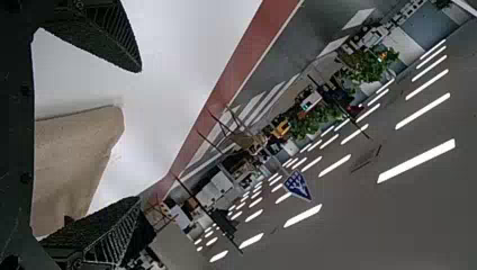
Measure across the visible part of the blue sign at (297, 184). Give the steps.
True span ~ 46.1 cm
Endpoints: (289, 176), (311, 198)
Apparent span = sqrt((311 - 289)**2 + (198 - 176)**2) = 31 px
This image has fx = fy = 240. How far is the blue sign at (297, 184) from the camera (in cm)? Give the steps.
Depth = focal length * true span / apparent span = 240 * 46.1 / 31 = 356.9 cm
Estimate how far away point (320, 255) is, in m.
3.841
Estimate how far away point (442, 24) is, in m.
9.030
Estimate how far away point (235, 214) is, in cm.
957.5
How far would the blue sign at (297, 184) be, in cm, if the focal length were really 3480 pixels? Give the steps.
Depth = focal length * true span / apparent span = 3480 * 46.1 / 31 = 5175.1 cm
